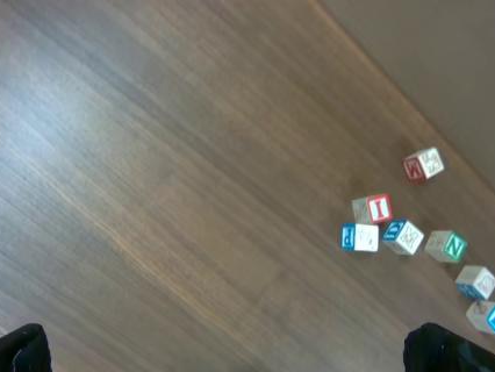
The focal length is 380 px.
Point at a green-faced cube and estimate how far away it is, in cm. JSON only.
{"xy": [446, 245], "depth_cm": 46.2}
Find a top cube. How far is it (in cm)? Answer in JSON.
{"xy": [423, 166], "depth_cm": 46.0}
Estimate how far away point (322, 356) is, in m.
0.44
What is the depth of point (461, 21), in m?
0.38
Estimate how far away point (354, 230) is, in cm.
43.1
